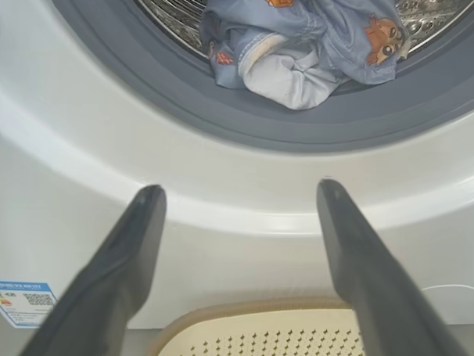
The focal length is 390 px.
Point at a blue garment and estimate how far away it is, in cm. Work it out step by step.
Pixel: (302, 28)
Opposite edges: (211, 63), (393, 0)
Size in pixels = √((393 − 211)² + (63 − 0)²) = 193 px
True size ≈ 15.0 cm
Depth = focal length × true size ÷ size in pixels = 390 × 15.0 ÷ 193 = 30.3 cm
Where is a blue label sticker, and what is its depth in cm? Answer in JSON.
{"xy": [23, 300], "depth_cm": 38.1}
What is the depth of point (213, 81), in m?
0.277
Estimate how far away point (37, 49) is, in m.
0.221
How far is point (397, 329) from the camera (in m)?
0.061
